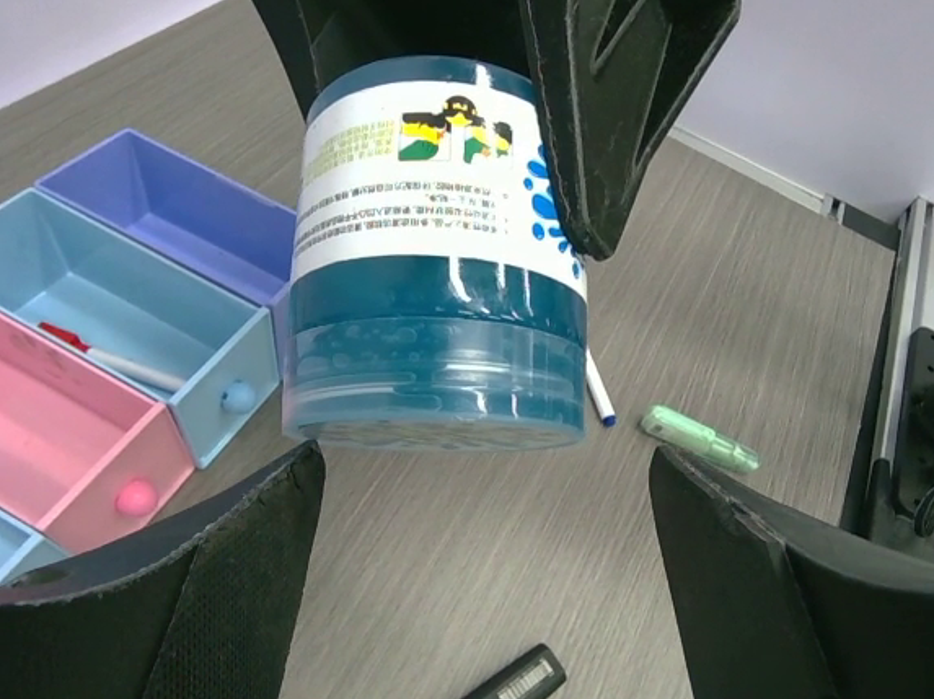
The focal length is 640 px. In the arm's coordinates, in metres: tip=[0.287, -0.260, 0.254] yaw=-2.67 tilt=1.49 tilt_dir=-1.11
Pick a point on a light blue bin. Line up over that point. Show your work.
Light blue bin: pixel (61, 269)
Spot straight below the gripper: (492, 456)
Gap right in the image ≈ -0.254 m
Gap up in the image ≈ 0.227 m
Image right, in the arm's axes = (cos(yaw), sin(yaw)) = (cos(-2.67), sin(-2.67)) = (-0.891, -0.454)
Image up, in the arm's axes = (-sin(yaw), cos(yaw)) = (0.454, -0.891)
Move = gap right · image right + gap up · image up = -0.254 · (-0.891, -0.454) + 0.227 · (0.454, -0.891) = (0.329, -0.087) m
New position = tip + move = (0.287, -0.260) + (0.329, -0.087) = (0.616, -0.347) m
Length of the move = √(0.329² + (-0.087)²) = 0.340 m
Lined up before the move (within 0.02 m)? 0.340 ≥ 0.02, so no
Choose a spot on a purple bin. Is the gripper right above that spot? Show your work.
Purple bin: pixel (209, 224)
Spot straight below the gripper: (492, 456)
Gap right in the image ≈ -0.170 m
Gap up in the image ≈ 0.272 m
Image right, in the arm's axes = (cos(yaw), sin(yaw)) = (cos(-2.67), sin(-2.67)) = (-0.891, -0.454)
Image up, in the arm's axes = (-sin(yaw), cos(yaw)) = (0.454, -0.891)
Move = gap right · image right + gap up · image up = -0.170 · (-0.891, -0.454) + 0.272 · (0.454, -0.891) = (0.275, -0.165) m
New position = tip + move = (0.287, -0.260) + (0.275, -0.165) = (0.562, -0.425) m
Length of the move = √(0.275² + (-0.165)²) = 0.321 m
Lined up (within 0.02 m)? 0.321 ≥ 0.02, so no
